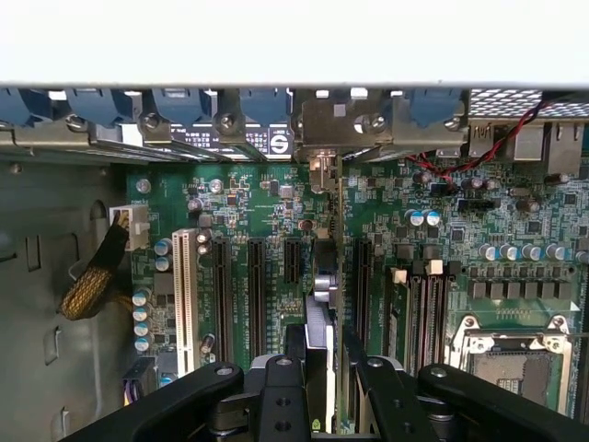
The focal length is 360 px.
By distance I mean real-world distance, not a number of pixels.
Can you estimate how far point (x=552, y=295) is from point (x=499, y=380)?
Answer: About 6.2 cm, straight-line.
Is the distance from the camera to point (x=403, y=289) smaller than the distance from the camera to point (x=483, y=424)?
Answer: no
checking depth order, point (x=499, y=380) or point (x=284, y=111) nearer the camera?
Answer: It's point (x=284, y=111).
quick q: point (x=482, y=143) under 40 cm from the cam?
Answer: yes
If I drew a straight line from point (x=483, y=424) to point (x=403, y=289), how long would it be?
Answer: Close to 12.7 cm.
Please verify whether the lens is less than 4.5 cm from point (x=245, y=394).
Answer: no
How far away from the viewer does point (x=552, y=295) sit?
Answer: 21.1 cm or so.
